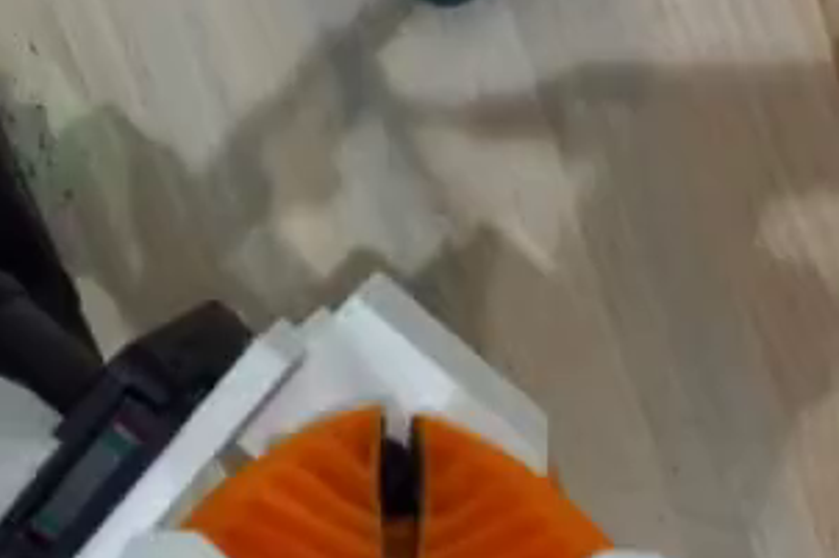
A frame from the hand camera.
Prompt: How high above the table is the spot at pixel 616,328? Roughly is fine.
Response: around 0 millimeters

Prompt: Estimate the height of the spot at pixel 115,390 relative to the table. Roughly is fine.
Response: around 194 millimeters

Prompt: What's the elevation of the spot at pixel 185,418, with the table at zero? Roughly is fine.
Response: around 190 millimeters

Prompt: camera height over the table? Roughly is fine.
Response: around 367 millimeters

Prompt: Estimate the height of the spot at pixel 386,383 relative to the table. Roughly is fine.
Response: around 182 millimeters

